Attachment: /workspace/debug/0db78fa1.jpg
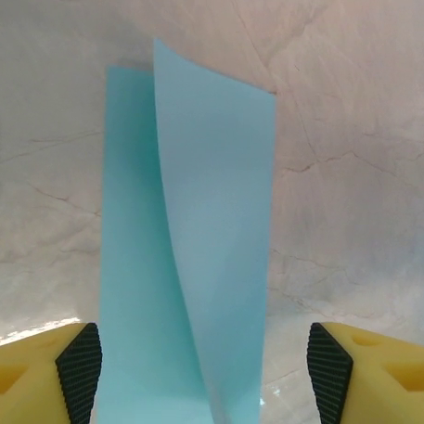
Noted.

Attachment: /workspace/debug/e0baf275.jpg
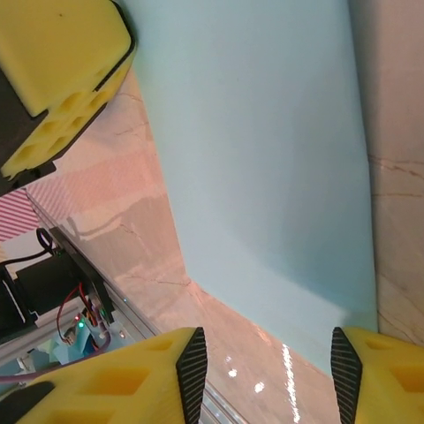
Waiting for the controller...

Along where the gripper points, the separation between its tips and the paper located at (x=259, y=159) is 0.022m.
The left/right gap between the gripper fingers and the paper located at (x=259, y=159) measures 0.003m to the left.
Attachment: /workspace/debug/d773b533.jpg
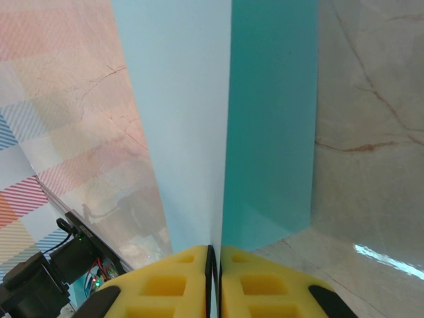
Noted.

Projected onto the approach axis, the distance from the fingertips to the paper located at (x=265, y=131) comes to 0.010m.
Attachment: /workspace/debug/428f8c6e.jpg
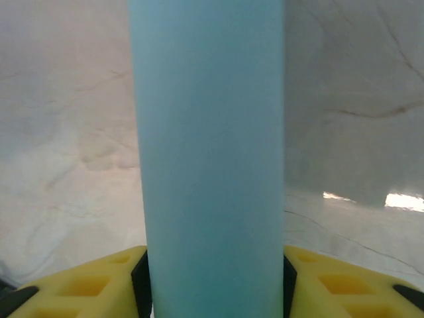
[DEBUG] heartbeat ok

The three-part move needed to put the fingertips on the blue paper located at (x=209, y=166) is 0.001m to the left, 0.041m up and 0.008m back.
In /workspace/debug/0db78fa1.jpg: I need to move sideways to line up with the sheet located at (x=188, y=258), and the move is 0.007m to the left.
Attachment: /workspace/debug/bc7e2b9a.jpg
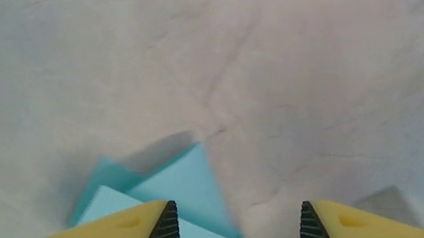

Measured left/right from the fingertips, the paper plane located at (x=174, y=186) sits 0.029m to the left.
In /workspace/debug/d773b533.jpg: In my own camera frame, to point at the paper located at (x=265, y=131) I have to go up.
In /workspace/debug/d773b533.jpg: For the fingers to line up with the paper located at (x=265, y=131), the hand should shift 0.016m to the right.
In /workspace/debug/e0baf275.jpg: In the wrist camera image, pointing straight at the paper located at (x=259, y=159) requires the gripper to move up.
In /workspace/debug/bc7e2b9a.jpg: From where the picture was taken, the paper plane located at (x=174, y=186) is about 0.186m away.
